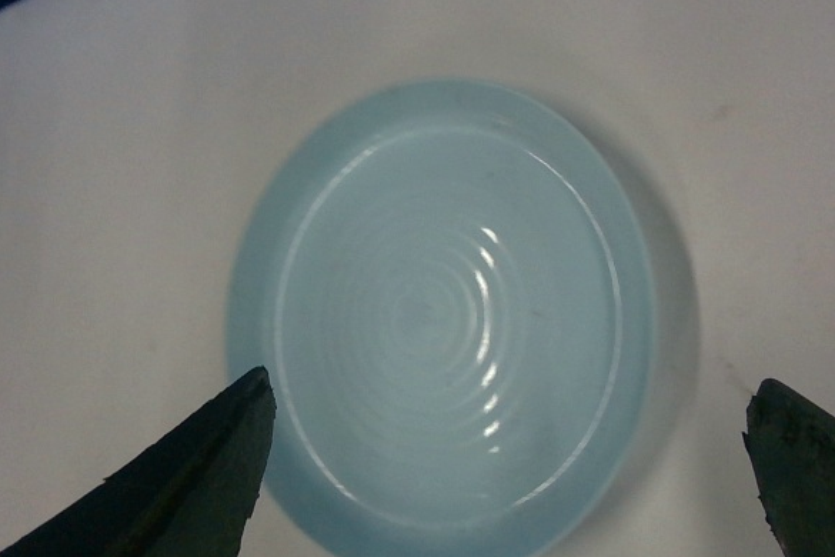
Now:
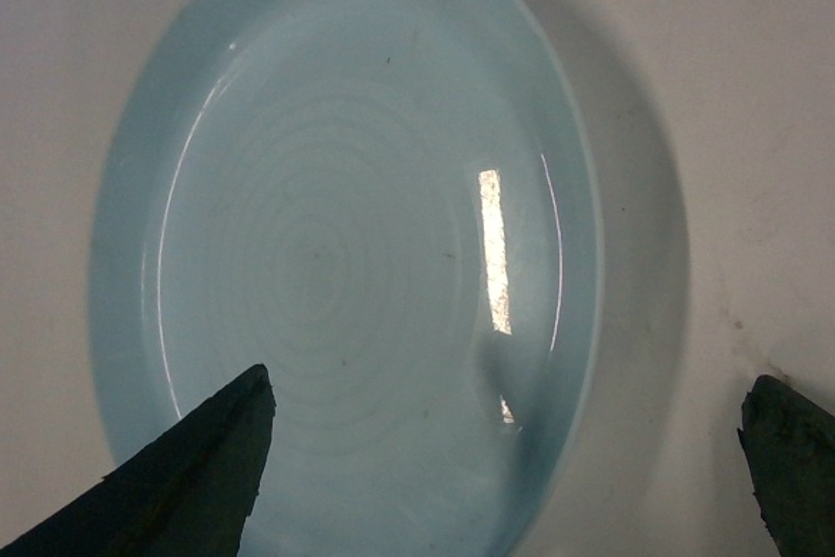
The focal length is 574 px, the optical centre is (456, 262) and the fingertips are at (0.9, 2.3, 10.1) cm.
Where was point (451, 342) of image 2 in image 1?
[535, 371]
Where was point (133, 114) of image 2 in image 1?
[270, 190]
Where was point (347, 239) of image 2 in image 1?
[452, 295]
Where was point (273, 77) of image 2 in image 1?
[392, 174]
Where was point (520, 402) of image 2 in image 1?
[587, 411]
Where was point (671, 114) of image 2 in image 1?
[689, 232]
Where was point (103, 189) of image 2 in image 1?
[237, 244]
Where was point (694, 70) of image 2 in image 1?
[703, 207]
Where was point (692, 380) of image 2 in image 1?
[701, 399]
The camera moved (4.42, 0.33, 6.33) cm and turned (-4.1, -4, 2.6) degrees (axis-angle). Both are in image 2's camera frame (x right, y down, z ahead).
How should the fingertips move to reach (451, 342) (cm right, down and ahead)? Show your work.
In image 1: (535, 371)
Lens distortion: small
Without the rotation = (535, 371) rotated by (4.1, 4, -2.6) degrees = (579, 325)
Shift in x = 579 - 451 = 128 px
Pixels from centre = 579 - 456 = 123 px
Depth = (focal length × move right - pixels from centre × move ahead) / shift = (574 × 4.42 - 123 × 6.33) / 128 = (2537.08 - 778.59) / 128 = 1758.49 / 128 = 13.7 cm
Right of the camera = (x - centre x) × depth / focal length = (451 - 456) × 13.7 / 574 = -0.1 cm
Down from the camera = (y - centre y) × depth / focal length = (342 - 262) × 13.7 / 574 = 1.9 cm
From the fingertips = (right, down, depth) - fingertips = (-0.1, 1.9, 13.7) - (0.9, 2.3, 10.1) = (-1.0, -0.4, 3.6) cm
Between the fingers? no
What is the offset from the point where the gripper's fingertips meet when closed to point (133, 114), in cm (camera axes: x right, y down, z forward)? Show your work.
In image 1: (270, 190)
Lens distortion: small
Without the rotation = (270, 190) rotated by (4.1, 4, -2.6) degrees = (308, 157)
Shift in x = 308 - 133 = 175 px
Pixels from centre = 308 - 456 = -148 px
Depth = (focal length × move right - pixels from centre × move ahead) / shift = (574 × 4.42 - (-148) × 6.33) / 175 = (2537.08 - (-936.84)) / 175 = 3473.92 / 175 = 19.9 cm
Right of the camera = (x - centre x) × depth / focal length = (133 - 456) × 19.9 / 574 = -11.2 cm
Down from the camera = (y - centre y) × depth / focal length = (114 - 262) × 19.9 / 574 = -5.1 cm
From the fingertips = (right, down, depth) - fingertips = (-11.2, -5.1, 19.9) - (0.9, 2.3, 10.1) = (-12.1, -7.4, 9.8) cm
Between the fingers? no
